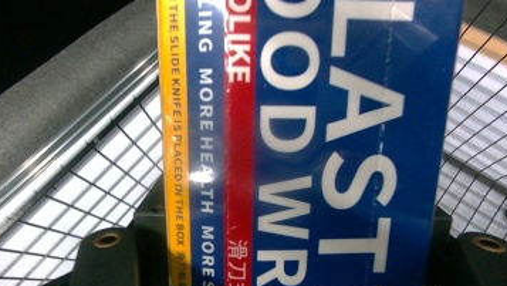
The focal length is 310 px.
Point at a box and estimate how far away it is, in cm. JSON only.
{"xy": [313, 164], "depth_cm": 5.1}
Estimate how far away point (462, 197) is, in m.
0.246
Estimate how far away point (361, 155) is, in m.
0.050
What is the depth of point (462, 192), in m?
0.248
